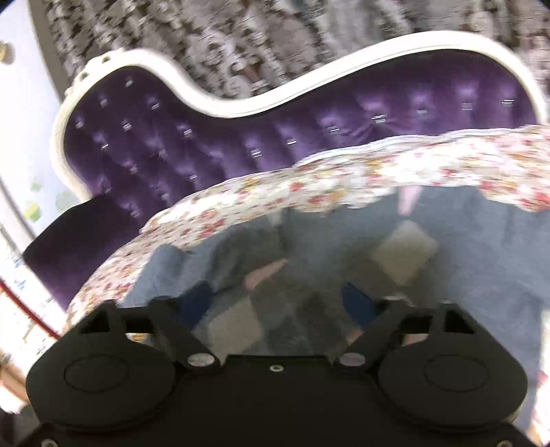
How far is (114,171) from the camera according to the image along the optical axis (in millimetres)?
610

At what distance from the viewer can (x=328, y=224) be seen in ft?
1.008

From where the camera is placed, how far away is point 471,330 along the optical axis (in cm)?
6.2

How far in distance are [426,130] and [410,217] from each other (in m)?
0.260

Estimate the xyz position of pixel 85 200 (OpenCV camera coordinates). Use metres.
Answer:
(-0.580, -0.073, 0.612)

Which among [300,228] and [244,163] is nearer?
[300,228]

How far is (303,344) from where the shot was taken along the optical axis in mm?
194

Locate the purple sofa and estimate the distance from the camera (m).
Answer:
[309,130], 0.503 m

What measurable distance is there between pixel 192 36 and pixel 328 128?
39.2 centimetres

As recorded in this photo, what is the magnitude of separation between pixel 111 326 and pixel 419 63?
1.763ft

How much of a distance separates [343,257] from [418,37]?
43.9 cm

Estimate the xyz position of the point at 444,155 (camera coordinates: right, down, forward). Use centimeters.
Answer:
(25.4, -10.6, 32.3)

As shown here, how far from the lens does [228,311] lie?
0.258 m

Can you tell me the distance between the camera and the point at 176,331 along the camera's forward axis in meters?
0.068

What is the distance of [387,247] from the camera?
23.7 centimetres

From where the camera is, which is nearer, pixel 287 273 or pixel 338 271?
pixel 338 271

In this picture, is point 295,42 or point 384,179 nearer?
point 384,179

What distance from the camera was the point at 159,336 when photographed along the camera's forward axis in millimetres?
68
